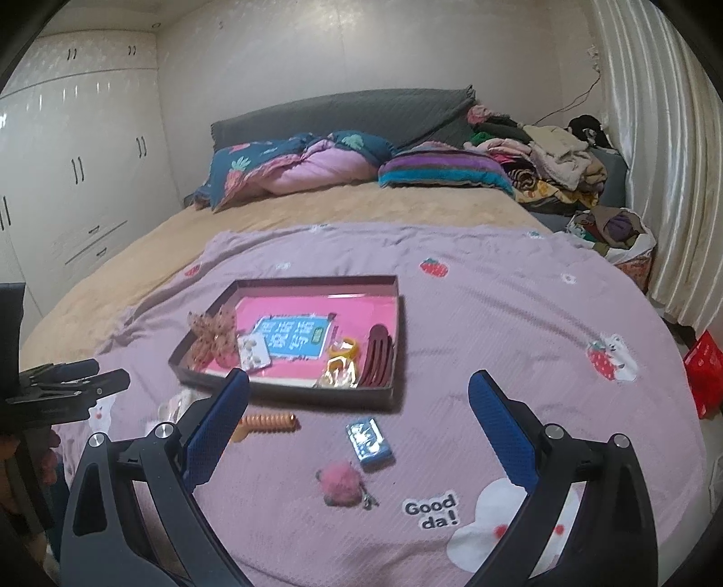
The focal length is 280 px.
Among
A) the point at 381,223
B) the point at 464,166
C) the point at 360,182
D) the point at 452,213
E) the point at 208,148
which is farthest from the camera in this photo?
the point at 208,148

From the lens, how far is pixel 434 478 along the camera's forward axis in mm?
207

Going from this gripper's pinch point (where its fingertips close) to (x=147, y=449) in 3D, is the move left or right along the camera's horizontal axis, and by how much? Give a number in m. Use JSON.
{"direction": "left", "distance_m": 0.062}

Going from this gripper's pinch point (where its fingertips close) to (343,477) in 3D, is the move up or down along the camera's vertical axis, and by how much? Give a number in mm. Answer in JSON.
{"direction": "down", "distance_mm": 116}

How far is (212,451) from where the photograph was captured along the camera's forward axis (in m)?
0.070

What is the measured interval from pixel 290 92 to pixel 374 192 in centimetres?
159.6

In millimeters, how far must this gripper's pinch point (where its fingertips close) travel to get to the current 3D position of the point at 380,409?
174

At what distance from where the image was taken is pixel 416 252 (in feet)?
1.911

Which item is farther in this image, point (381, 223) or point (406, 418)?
point (381, 223)

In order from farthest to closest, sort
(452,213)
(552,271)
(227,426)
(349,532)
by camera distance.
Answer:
1. (452,213)
2. (552,271)
3. (349,532)
4. (227,426)

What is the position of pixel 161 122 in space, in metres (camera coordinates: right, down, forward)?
(-2.071, -1.833, 1.908)

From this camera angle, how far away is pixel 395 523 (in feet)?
0.576

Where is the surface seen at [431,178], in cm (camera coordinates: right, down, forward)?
(32.0, -52.7, 112.3)

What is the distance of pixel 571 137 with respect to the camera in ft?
3.951

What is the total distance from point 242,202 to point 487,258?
4.212 feet

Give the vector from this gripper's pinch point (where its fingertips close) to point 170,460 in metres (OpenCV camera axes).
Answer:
(-0.052, 0.008, -0.077)

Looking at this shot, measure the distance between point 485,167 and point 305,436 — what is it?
1.268 m

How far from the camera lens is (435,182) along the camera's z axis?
1.128 metres

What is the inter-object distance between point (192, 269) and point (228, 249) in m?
0.114

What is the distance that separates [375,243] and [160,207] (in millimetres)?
2704

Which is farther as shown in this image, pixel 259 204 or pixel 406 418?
pixel 259 204

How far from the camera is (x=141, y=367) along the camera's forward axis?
34.8 cm

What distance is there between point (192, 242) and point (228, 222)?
0.634 ft

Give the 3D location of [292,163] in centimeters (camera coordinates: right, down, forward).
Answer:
(-33.6, -67.3, 126.2)

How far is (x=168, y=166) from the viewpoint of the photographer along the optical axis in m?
2.189

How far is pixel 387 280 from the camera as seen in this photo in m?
0.452

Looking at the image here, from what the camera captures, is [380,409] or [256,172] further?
[256,172]
